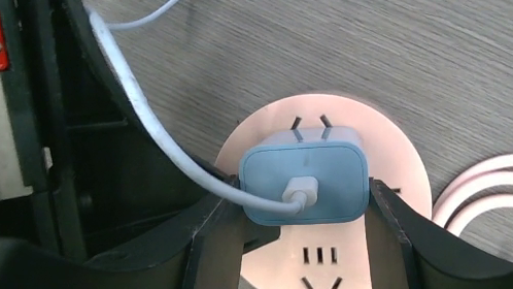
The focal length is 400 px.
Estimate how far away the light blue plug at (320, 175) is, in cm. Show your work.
Actual span ≈ 4.1 cm
Edge pixels: (240, 179), (368, 173)
Span in pixels = sqrt((368 - 240)^2 + (179 - 173)^2) = 128 px
Distance = focal length * actual span / span in pixels = 400 * 4.1 / 128 = 12.8 cm
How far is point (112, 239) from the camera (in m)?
0.123
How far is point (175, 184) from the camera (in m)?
0.136
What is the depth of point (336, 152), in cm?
12.9
